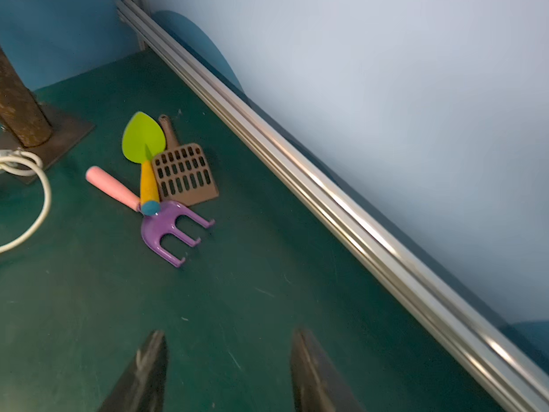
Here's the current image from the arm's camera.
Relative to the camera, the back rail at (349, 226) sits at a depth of 34.6cm.
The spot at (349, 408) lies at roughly 7.0cm from the camera.
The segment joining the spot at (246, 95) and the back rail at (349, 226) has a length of 26.9cm.
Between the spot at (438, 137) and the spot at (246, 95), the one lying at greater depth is the spot at (246, 95).
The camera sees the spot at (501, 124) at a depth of 25.4cm.
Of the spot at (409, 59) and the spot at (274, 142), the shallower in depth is the spot at (409, 59).
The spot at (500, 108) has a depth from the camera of 25.0cm.
